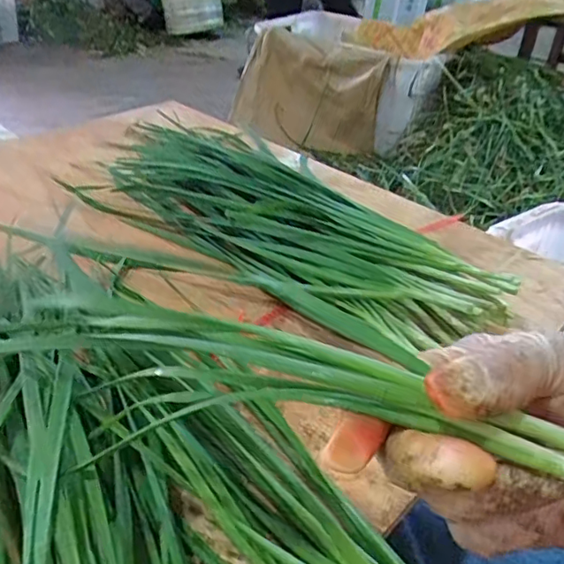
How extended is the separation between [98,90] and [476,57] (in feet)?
4.262

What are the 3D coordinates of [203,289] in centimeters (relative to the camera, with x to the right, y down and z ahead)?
(-6.3, 0.6, 45.2)

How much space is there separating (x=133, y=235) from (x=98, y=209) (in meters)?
0.057

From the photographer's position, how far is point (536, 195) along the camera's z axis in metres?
1.527

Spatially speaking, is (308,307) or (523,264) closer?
(308,307)

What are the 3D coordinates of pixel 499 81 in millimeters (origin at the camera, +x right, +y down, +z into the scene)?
(611, -564, 1588)

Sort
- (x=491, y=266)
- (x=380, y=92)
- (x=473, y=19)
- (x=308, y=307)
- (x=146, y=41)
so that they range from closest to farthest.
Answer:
(x=308, y=307), (x=491, y=266), (x=473, y=19), (x=380, y=92), (x=146, y=41)

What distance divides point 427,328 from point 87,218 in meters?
0.323

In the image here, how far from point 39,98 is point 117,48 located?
0.504 metres

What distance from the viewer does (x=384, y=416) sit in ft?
0.601

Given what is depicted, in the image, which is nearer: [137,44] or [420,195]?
[420,195]

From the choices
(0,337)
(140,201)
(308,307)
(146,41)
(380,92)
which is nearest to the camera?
(0,337)

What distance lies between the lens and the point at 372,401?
0.185 m

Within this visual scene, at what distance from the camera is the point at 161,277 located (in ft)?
1.500

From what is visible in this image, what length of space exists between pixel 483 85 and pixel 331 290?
1.427 meters

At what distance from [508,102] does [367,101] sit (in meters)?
0.402

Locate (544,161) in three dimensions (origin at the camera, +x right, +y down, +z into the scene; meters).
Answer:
(0.706, -0.324, 1.514)

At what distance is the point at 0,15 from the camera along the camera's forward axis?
96.77 inches

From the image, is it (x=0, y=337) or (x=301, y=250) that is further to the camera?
(x=301, y=250)

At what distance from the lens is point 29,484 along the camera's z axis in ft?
0.839

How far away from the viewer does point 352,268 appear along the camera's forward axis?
426mm

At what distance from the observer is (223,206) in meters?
0.509

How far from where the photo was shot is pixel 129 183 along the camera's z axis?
570 millimetres
